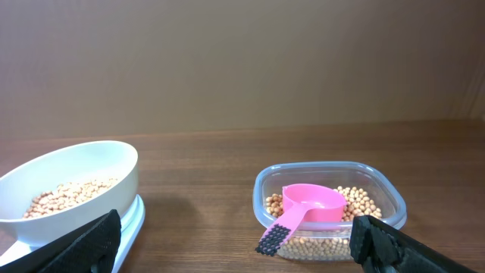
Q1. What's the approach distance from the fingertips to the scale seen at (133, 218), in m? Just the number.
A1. 0.180

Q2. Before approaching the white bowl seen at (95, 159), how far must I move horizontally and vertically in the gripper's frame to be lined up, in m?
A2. 0.226 left and 0.119 down

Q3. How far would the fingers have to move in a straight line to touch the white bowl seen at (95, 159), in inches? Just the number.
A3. 14.2

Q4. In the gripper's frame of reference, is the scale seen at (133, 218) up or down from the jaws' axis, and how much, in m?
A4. 0.167 down

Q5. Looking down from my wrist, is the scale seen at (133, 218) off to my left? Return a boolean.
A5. true

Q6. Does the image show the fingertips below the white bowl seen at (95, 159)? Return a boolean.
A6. true

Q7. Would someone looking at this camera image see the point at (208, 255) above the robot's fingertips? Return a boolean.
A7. false

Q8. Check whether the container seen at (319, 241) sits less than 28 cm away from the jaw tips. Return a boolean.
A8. true

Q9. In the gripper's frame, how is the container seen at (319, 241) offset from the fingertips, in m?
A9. 0.083 right, 0.136 down and 0.116 forward

